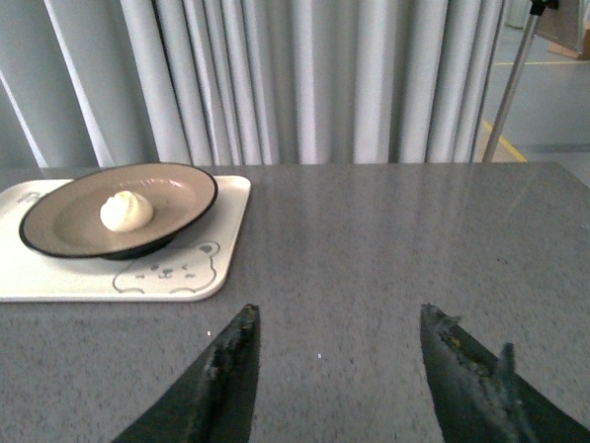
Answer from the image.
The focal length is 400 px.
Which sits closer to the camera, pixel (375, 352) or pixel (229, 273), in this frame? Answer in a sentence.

In the depth comparison of pixel (375, 352) and pixel (229, 273), the closer one is pixel (375, 352).

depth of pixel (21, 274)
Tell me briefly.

Looking through the camera, pixel (21, 274) is about 44.4 centimetres away.

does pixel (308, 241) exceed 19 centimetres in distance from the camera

Yes.

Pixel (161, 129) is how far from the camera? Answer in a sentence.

In this image, the depth of pixel (161, 129) is roughly 65.0 centimetres.

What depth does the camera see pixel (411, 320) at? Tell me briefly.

The distance between the lens and pixel (411, 320) is 36.2 centimetres.

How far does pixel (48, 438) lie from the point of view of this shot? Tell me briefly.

The picture puts pixel (48, 438) at a depth of 28.0 centimetres.

